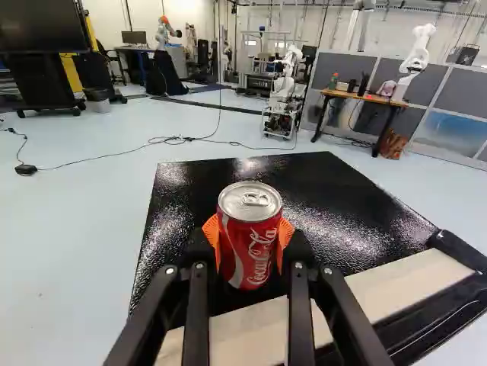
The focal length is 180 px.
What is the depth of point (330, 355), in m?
0.170
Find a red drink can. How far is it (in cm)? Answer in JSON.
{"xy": [255, 247], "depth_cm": 16.4}
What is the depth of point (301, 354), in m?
0.078
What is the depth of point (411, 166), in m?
2.456
